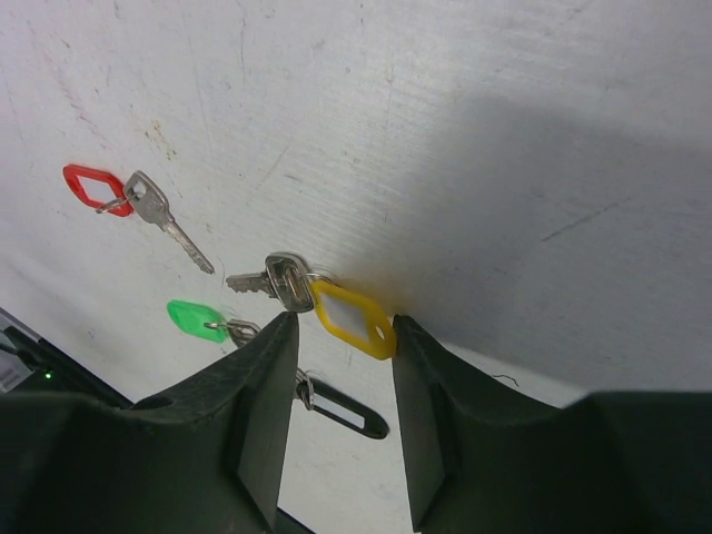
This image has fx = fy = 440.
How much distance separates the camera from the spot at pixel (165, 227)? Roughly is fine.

8 inches

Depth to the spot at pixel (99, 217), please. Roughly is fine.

9 inches

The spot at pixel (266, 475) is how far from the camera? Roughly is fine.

4 inches

